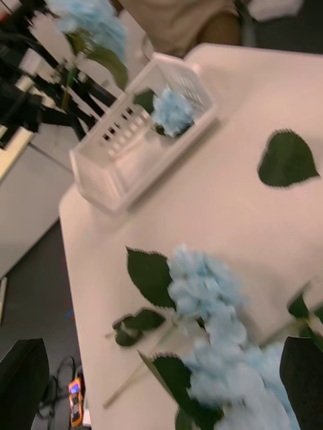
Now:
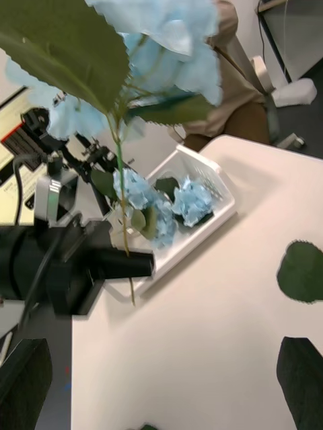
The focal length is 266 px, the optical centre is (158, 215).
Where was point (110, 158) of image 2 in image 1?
[81, 78]
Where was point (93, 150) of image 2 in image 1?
[61, 70]
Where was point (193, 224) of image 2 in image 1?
[174, 133]
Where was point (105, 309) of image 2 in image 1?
[94, 228]
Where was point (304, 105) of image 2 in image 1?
[289, 17]
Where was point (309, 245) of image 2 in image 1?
[288, 132]
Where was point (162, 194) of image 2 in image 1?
[140, 110]
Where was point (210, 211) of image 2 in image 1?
[191, 121]
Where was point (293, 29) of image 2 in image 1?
out of view
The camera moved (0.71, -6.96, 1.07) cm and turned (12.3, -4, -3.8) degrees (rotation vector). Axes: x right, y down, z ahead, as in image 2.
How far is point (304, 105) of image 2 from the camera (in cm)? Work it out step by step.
Same point in image 1: (289, 17)
Lens distortion: too large to triangulate
Depth by eye: about 209.3 cm
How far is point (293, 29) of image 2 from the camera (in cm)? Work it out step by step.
Same point in image 1: out of view, so can't triangulate
Depth by eye: about 200.8 cm
